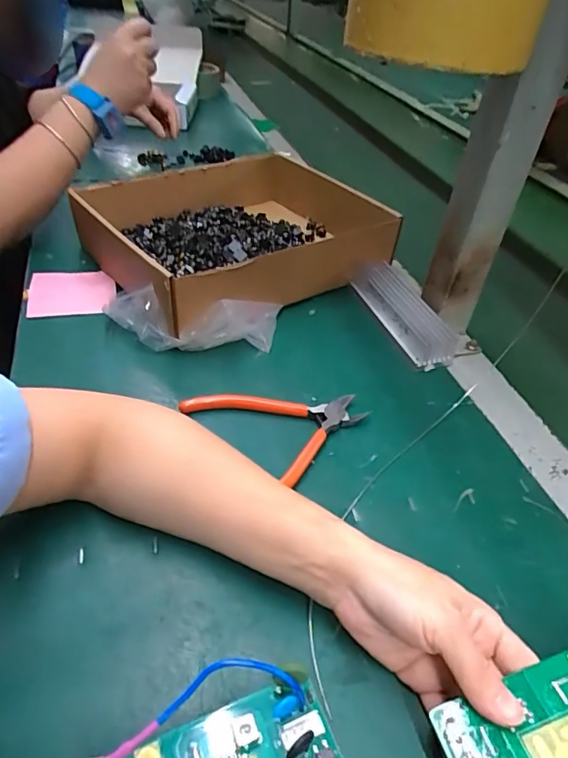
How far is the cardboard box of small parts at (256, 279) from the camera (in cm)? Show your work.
Opposite edges: (101, 269), (396, 212)
Real span ≈ 35.7 cm
Span in pixels = sqrt((396 - 101)^2 + (269 - 212)^2) = 300 px
Focal length ≈ 500 px
Depth = focal length * real span / span in pixels = 500 * 35.7 / 300 = 59.5 cm
